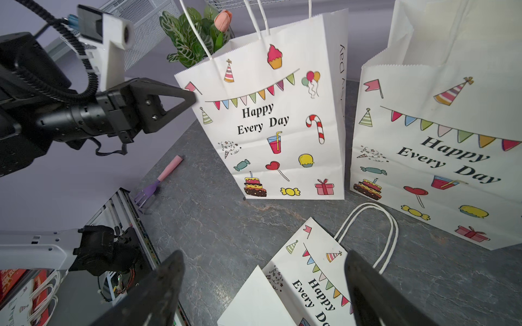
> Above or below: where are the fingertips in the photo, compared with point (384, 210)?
The fingertips appear below point (384, 210) in the photo.
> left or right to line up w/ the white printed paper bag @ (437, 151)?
Hmm, right.
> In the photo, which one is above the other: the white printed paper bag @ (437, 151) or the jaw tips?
The white printed paper bag @ (437, 151) appears above the jaw tips in the photo.
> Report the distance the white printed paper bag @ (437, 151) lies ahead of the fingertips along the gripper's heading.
124 mm along the approach axis.
